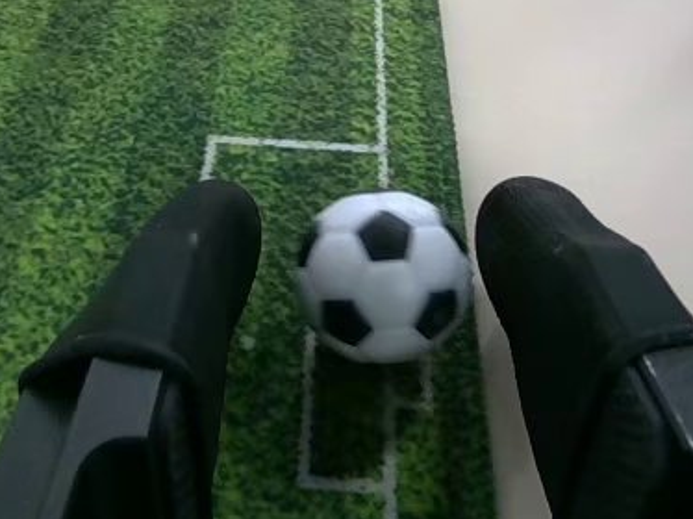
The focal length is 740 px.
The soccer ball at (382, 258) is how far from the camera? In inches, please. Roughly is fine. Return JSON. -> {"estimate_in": 4}
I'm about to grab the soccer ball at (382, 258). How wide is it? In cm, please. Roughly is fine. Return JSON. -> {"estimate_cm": 2}
